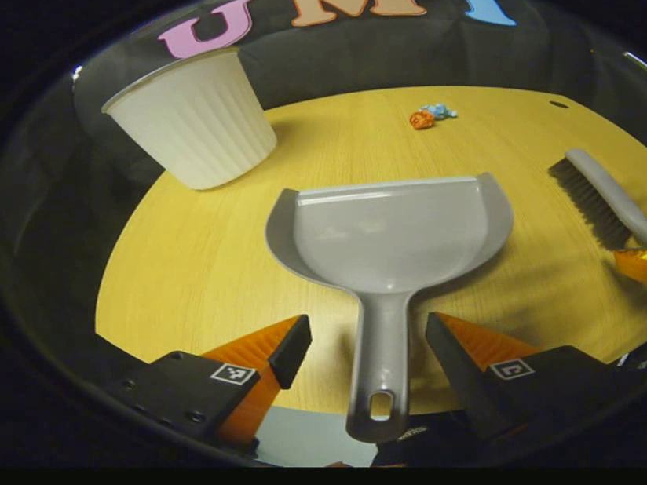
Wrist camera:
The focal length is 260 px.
The spot at pixel (482, 342) — depth? (Unit: m) Number only. Answer: 0.094
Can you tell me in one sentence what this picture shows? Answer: A wide-angle view of a light wooden table holding a grey dustpan, a brush, a white ribbed bin and some small crumpled bits, with gripper jaws at the bottom.
How far away does the wooden desk at (192, 274) sit from the point where this was shot? (Unit: m) Number only. Answer: 0.273
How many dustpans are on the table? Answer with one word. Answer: One
Find how much deeper the white ribbed garbage bin at (192, 129) is than the grey dustpan at (388, 231) in this image. (Unit: m) Number only. Answer: 0.040
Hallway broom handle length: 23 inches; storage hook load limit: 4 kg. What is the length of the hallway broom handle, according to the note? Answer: 23 inches
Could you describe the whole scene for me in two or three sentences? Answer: A grey dustpan lies on a light wooden tabletop between two black and orange gripper jaws. A white ribbed bin is at the left, a brush with dark bristles is at the right, and small orange and blue crumpled pieces lie toward the back. Behind the table is a dark surface with colourful letters along the top.
